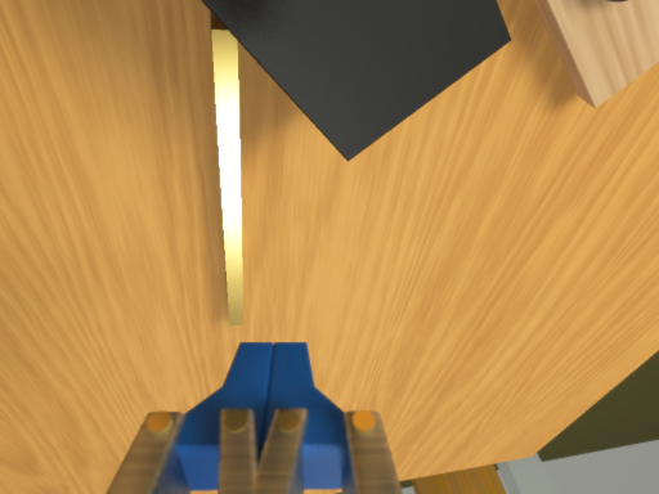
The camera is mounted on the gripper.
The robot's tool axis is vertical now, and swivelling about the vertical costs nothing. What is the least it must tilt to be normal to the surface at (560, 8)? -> 1°
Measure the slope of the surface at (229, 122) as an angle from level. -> 0°
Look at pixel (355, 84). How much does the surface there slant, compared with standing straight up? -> 90°
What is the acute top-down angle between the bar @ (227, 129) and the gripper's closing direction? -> 84°
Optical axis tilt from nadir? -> 46°
